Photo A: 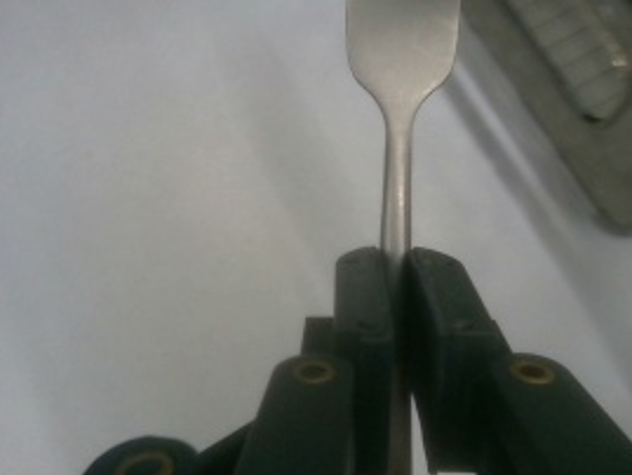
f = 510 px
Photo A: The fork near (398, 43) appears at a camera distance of 0.089 m.
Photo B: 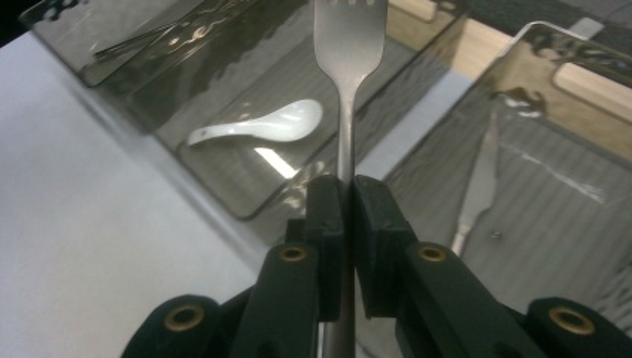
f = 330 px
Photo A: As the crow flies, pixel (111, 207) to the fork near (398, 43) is 0.154 m.
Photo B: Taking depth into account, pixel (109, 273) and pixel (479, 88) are 0.336 m apart.
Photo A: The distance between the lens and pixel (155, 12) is 0.230 m.
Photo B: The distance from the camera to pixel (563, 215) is 0.251 m.
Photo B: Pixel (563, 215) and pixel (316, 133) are 0.214 m apart.
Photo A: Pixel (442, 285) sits 0.084 m from the camera.
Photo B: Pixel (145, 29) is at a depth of 0.408 m.
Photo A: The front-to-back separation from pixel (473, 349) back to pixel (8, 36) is 0.165 m.
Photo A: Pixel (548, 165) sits 0.191 m from the camera.
